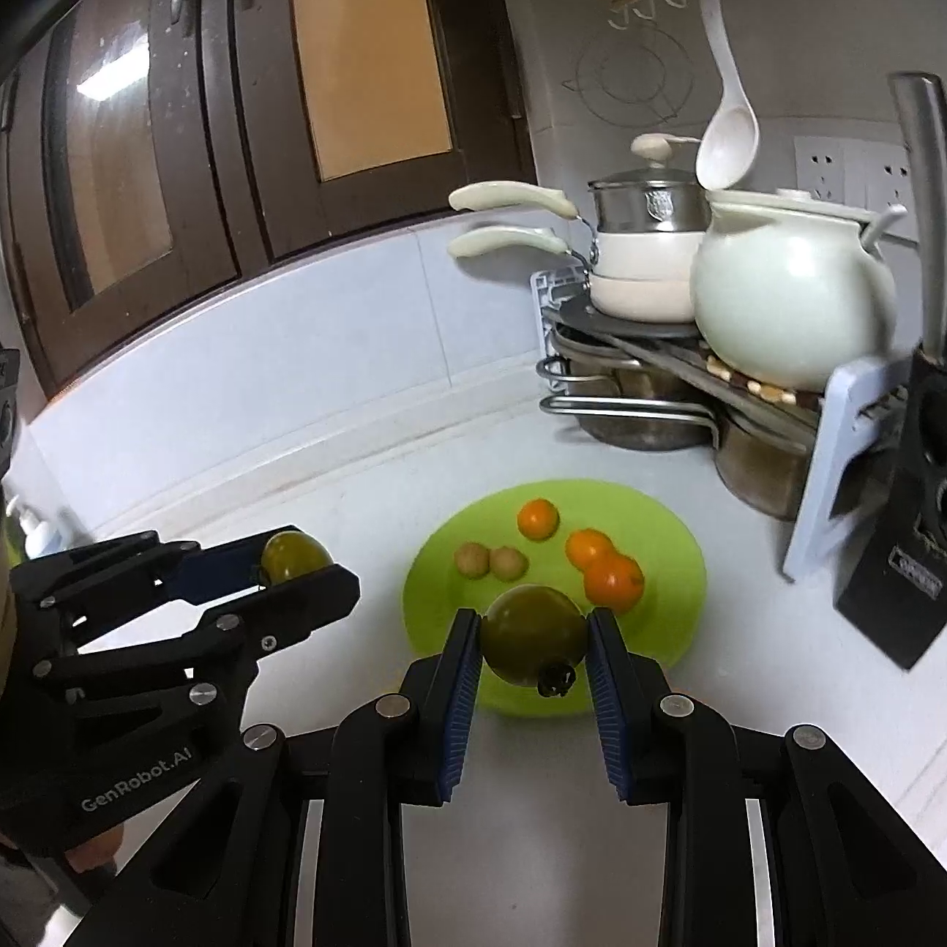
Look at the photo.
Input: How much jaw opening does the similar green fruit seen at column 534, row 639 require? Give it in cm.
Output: 2.8 cm.
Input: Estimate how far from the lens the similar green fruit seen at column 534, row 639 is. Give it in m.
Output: 0.108 m.
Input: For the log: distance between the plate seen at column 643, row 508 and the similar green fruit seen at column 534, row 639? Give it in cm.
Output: 27.6 cm.
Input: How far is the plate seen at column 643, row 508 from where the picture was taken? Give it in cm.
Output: 36.8 cm.
